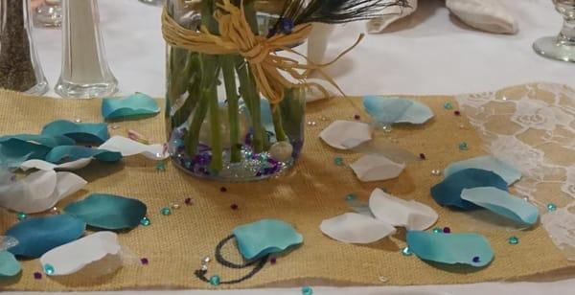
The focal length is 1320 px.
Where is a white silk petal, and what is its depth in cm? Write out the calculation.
Location: (85, 256)
Opposite edges: (40, 262), (121, 250)
Size in pixels = √((121 − 40)² + (262 − 250)²) = 82 px
Real size ≈ 4.9 cm
Depth = focal length × real size ÷ size in pixels = 1320 × 4.9 ÷ 82 = 78.9 cm
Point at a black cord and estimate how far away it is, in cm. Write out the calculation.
Location: (232, 264)
Opposite edges: (194, 272), (266, 261)
Size in pixels = √((266 − 194)² + (272 − 261)²) = 73 px
Real size ≈ 4.5 cm
Depth = focal length × real size ÷ size in pixels = 1320 × 4.5 ÷ 73 = 81.4 cm
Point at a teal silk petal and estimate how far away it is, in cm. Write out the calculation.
Location: (450, 248)
Opposite edges: (407, 242), (493, 253)
Size in pixels = √((493 − 407)² + (253 − 242)²) = 87 px
Real size ≈ 5.4 cm
Depth = focal length × real size ÷ size in pixels = 1320 × 5.4 ÷ 87 = 81.9 cm
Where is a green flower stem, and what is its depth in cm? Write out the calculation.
Location: (232, 104)
Opposite edges: (228, 56), (237, 162)
Size in pixels = √((237 − 228)² + (162 − 56)²) = 106 px
Real size ≈ 7.2 cm
Depth = focal length × real size ÷ size in pixels = 1320 × 7.2 ÷ 106 = 89.7 cm
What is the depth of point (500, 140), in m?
0.985
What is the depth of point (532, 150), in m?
0.965
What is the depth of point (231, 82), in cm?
88.8
